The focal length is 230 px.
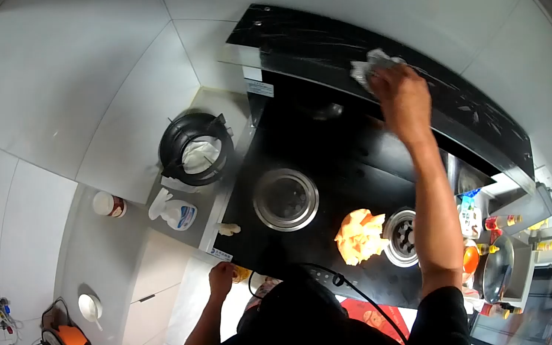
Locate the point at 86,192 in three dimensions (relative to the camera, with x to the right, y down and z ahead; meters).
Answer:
(-0.814, 0.078, 0.733)

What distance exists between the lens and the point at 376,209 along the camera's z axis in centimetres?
90.8

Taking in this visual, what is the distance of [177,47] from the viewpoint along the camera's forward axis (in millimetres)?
608

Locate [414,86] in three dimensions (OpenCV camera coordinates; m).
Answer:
(0.207, -0.128, 0.275)

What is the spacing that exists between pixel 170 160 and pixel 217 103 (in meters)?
0.317

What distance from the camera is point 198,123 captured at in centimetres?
76.7

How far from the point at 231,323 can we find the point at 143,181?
0.567m

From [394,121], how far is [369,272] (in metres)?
0.625

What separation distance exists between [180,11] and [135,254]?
2.871 ft

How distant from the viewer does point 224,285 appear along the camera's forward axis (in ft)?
1.951

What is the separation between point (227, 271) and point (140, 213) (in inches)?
16.80

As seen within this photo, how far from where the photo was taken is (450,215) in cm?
28.8

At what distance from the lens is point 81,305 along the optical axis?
59.7cm

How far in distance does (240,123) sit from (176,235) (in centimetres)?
48.4

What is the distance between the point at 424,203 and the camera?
1.015 feet

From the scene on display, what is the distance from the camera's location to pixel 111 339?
63.1cm

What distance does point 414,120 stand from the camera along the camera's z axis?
0.926 ft

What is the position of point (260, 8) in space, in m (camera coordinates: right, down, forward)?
(-0.028, -0.361, 0.406)
